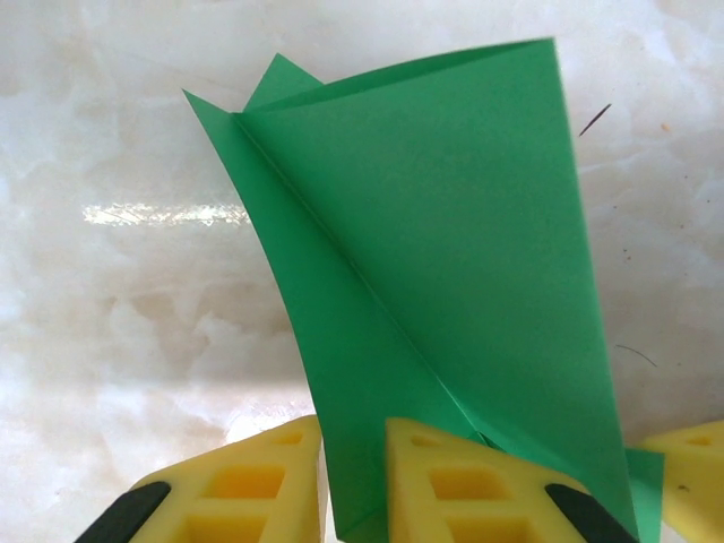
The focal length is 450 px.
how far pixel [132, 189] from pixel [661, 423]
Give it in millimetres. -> 155 millimetres
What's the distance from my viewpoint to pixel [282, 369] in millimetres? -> 117 millimetres
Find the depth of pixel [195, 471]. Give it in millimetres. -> 67 millimetres
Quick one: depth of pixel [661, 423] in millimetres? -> 125 millimetres
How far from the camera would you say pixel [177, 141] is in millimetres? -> 104 millimetres
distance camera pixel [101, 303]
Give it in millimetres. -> 111 millimetres
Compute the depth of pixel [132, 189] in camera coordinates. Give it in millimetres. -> 106 millimetres
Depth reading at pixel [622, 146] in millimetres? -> 110 millimetres
